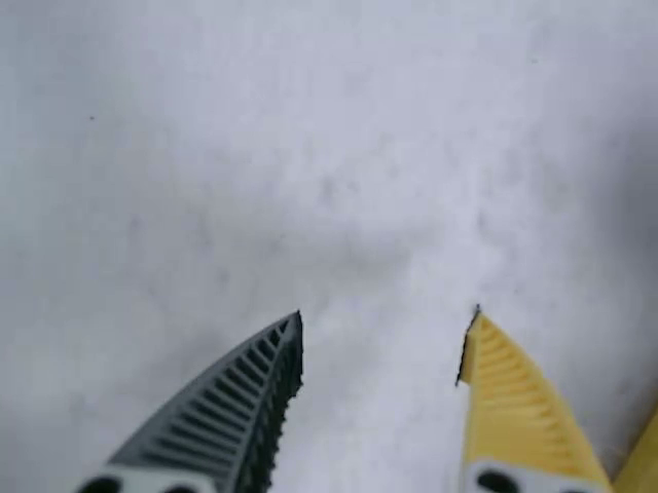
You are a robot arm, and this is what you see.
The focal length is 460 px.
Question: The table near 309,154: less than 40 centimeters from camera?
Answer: Yes.

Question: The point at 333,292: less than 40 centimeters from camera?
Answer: Yes.

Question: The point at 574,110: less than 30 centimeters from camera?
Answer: Yes.

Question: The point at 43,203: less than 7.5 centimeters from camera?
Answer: No.

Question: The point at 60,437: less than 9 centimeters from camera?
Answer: No.

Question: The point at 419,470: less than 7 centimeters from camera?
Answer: No.

